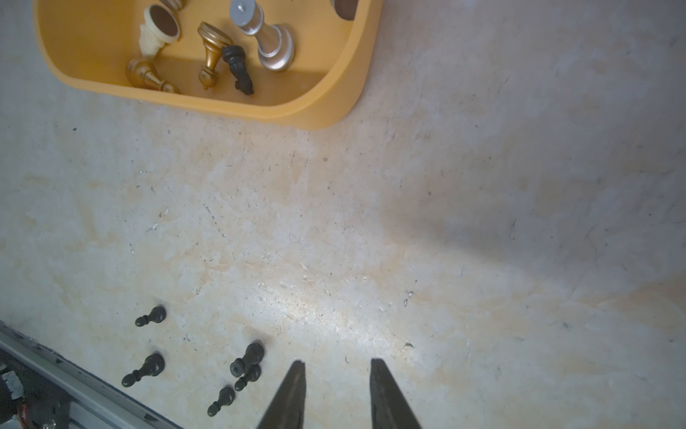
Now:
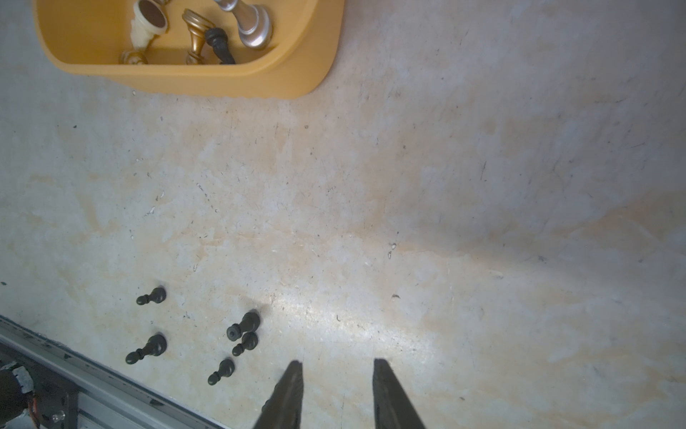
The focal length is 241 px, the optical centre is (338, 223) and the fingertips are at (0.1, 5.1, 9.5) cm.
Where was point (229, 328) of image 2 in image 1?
[233, 363]
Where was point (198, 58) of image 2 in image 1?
[211, 73]
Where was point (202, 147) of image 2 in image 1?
[212, 167]
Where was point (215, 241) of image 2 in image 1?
[220, 266]
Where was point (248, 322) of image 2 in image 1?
[252, 355]
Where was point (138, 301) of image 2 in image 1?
[137, 322]
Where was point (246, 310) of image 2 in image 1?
[250, 340]
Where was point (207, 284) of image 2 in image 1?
[210, 308]
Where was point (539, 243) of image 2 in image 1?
[565, 310]
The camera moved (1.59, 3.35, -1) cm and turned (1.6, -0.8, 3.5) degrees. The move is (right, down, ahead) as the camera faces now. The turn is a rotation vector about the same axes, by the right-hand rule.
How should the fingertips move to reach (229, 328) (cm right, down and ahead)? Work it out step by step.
Match in image 1: (233, 363)
Lens distortion: small
Corrected for the turn = (233, 363) rotated by (-1.6, 0.8, -3.5) degrees = (244, 377)
Shift in y = 377 - 328 = 49 px
Pixels from centre = 377 - 223 = 154 px
Depth = (focal length * move down - pixels from centre * move ahead) / shift = (241 * 3.35 - 154 * (-1)) / 49 = (807.35 - (-154)) / 49 = 961.35 / 49 = 19.6 cm
Right of the camera ~ -8.9 cm
Down from the camera ~ 7.9 cm
Offset = (right, down, depth) - fingertips = (-8.9, 7.9, 19.6) - (0.1, 5.1, 9.5) = (-9.0, 2.8, 10.1) cm
Between the fingers? no
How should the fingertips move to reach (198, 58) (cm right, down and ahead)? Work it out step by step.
Match in image 1: (211, 73)
Lens distortion: small
Corrected for the turn = (211, 73) rotated by (-1.6, 0.8, -3.5) degrees = (209, 91)
Shift in y = 91 - 58 = 33 px
Pixels from centre = 91 - 223 = -132 px
Depth = (focal length * move down - pixels from centre * move ahead) / shift = (241 * 3.35 - (-132) * (-1)) / 33 = (807.35 - 132) / 33 = 675.35 / 33 = 20.5 cm
Right of the camera ~ -12.0 cm
Down from the camera ~ -13.2 cm
Offset = (right, down, depth) - fingertips = (-12.0, -13.2, 20.5) - (0.1, 5.1, 9.5) = (-12.1, -18.3, 11.0) cm
Between the fingers? no
